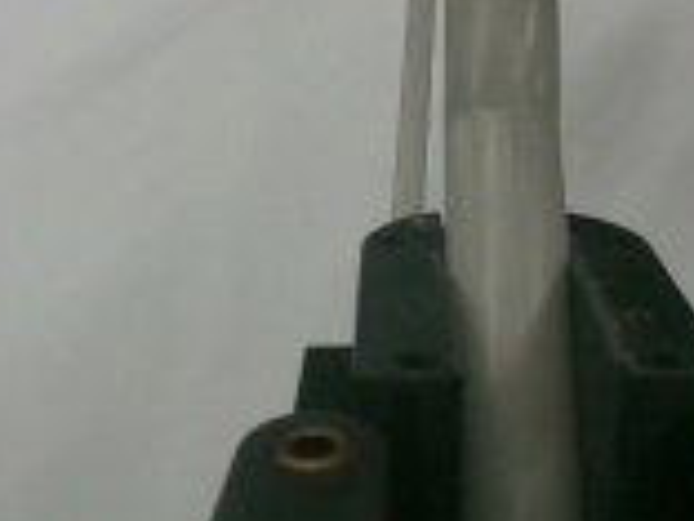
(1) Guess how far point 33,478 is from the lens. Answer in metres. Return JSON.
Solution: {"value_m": 0.302}
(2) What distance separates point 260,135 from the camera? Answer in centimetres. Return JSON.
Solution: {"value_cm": 39.4}
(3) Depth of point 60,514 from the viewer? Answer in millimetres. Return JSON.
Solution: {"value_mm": 294}
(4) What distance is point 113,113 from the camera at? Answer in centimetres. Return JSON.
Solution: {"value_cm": 40.2}
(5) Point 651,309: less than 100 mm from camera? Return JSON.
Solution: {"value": true}
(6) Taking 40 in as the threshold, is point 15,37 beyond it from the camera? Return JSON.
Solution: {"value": false}
